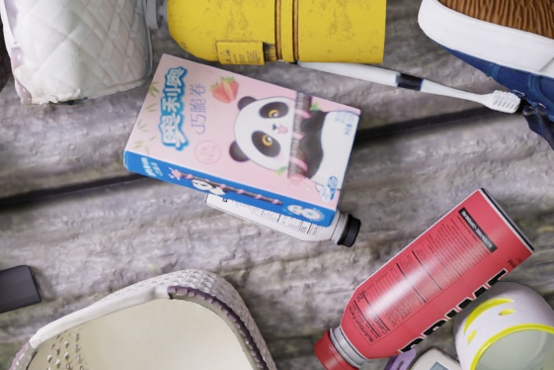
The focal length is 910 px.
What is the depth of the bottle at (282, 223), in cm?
67.9
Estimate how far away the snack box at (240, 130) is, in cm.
65.2
